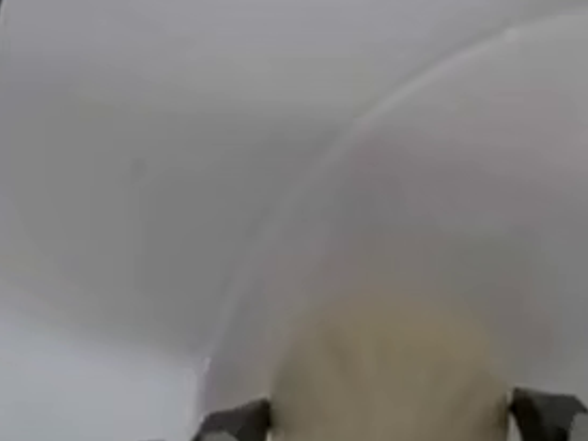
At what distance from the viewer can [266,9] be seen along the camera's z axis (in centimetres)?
26.7

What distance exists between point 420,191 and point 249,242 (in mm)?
64

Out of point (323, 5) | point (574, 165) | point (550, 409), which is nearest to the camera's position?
point (550, 409)

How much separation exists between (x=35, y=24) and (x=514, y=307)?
0.207m

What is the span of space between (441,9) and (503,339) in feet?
0.397

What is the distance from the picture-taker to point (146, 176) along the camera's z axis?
0.267 m

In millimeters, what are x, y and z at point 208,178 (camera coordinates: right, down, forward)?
(-31, -15, 264)

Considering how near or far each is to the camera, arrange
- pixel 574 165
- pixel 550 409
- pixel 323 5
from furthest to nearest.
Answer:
pixel 323 5, pixel 574 165, pixel 550 409

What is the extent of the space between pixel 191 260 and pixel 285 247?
0.037m

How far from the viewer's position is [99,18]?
27.7 cm

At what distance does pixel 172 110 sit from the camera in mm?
269

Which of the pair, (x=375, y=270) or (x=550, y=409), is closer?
(x=550, y=409)

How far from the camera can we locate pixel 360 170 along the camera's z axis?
0.246 meters

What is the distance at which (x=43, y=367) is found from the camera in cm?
26.6

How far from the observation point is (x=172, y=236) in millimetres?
264

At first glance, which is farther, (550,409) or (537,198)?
(537,198)

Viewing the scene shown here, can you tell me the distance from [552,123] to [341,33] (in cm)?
8.3

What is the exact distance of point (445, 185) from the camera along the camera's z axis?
0.243 meters

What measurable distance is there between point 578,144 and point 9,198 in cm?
20.9

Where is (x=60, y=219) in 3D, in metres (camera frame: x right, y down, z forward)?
(-0.086, 0.000, 0.271)

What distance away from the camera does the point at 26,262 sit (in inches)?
10.67

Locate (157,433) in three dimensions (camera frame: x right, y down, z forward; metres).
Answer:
(-0.049, 0.077, 0.257)
